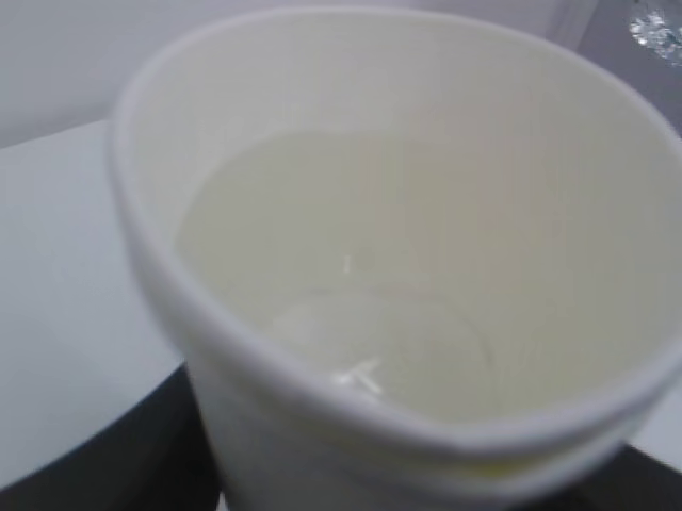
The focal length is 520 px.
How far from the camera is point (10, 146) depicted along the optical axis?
36.2 cm

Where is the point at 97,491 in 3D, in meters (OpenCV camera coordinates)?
(-0.030, 0.031, 0.064)

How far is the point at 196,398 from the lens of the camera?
9.0cm

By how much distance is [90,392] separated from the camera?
0.221 metres

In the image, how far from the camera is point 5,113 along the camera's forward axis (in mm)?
347

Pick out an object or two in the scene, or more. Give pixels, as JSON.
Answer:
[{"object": "paper cup", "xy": [394, 277]}]

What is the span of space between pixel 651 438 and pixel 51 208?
34.1cm

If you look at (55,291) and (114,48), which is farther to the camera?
(114,48)

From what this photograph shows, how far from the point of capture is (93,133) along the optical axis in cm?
37.3

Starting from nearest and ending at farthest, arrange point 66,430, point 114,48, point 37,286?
point 66,430
point 37,286
point 114,48

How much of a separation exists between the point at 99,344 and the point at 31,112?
207 mm

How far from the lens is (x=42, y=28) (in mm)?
333

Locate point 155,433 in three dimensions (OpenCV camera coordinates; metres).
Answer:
(-0.028, 0.029, 0.079)

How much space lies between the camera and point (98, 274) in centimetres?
27.2

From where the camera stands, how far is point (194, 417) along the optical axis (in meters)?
0.085

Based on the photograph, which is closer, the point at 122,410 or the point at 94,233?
the point at 122,410

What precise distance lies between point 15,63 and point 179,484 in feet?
1.144
